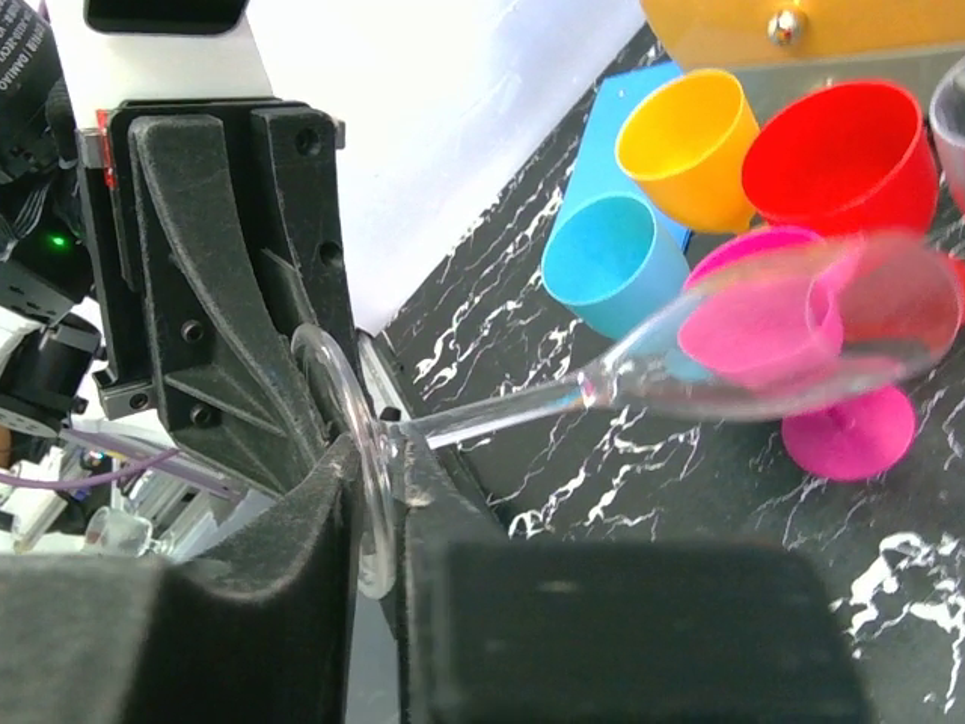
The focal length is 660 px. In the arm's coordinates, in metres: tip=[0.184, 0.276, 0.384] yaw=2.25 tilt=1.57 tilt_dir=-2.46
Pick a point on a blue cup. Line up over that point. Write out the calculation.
Blue cup: at (612, 263)
Going straight down, the gripper lands at: (854, 706)
Error right in the image ≈ -0.014 m
Error up in the image ≈ 0.269 m
Image right, in the arm's axes = (cos(yaw), sin(yaw)) = (cos(2.25), sin(2.25)) = (-0.628, 0.778)
Image up, in the arm's axes = (-sin(yaw), cos(yaw)) = (-0.778, -0.628)
Move = error right × image right + error up × image up = -0.014 × (-0.628, 0.778) + 0.269 × (-0.778, -0.628) = (-0.200, -0.180) m
Goal = tip + move = (0.184, 0.276) + (-0.200, -0.180) = (-0.016, 0.096) m
Length of the move = √((-0.200)² + (-0.180)²) = 0.269 m
Lined up before moving (within 0.02 m)? 0.269 ≥ 0.02, so no
